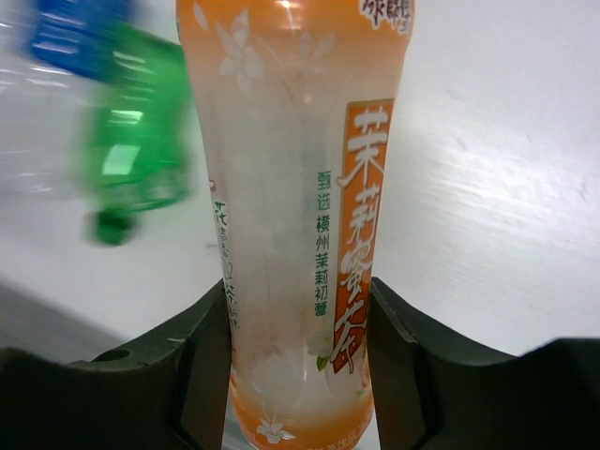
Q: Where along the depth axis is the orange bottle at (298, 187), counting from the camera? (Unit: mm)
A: 88 millimetres.
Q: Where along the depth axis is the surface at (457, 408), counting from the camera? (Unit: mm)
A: 55 millimetres.
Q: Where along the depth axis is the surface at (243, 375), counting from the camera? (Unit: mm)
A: 121 millimetres.
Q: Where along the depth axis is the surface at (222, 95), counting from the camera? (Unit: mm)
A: 81 millimetres.
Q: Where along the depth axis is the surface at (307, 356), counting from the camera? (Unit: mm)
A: 109 millimetres.
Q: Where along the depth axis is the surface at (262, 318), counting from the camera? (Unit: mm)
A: 106 millimetres.
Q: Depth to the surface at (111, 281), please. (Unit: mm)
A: 327 millimetres.
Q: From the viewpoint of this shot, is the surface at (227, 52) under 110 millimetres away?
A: Yep.
